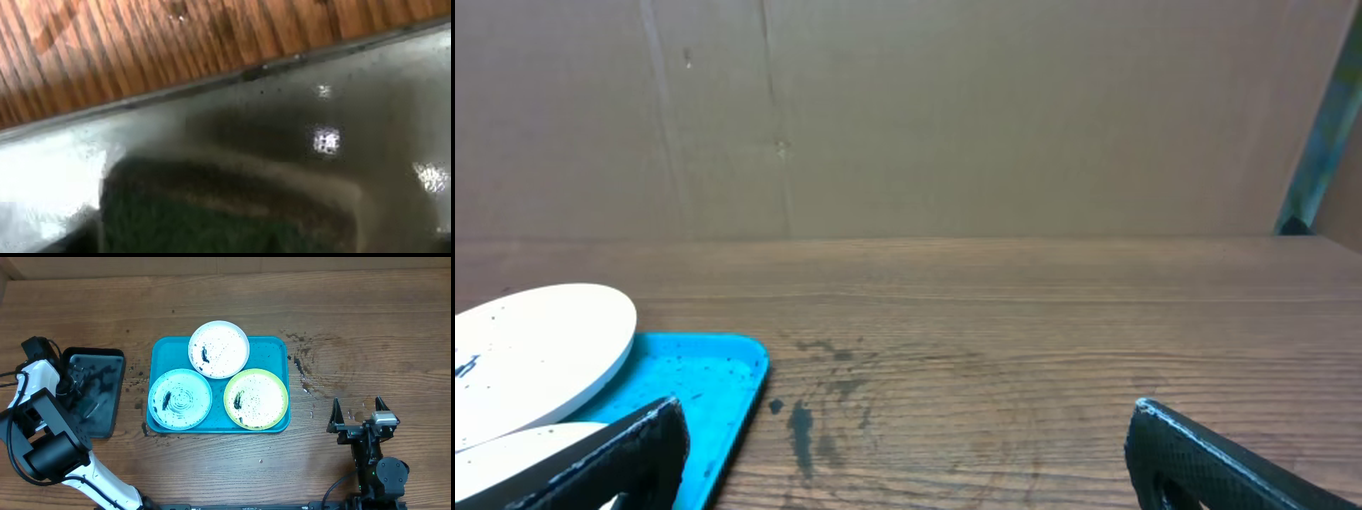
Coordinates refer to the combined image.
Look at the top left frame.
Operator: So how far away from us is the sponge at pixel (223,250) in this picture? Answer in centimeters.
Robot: 8.7 centimeters
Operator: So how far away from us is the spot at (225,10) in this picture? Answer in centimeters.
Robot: 9.3 centimeters
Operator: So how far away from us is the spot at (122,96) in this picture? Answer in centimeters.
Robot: 10.0 centimeters
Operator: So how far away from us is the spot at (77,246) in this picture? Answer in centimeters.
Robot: 9.1 centimeters
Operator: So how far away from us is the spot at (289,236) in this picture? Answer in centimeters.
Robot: 8.6 centimeters
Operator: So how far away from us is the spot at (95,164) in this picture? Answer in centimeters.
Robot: 9.8 centimeters
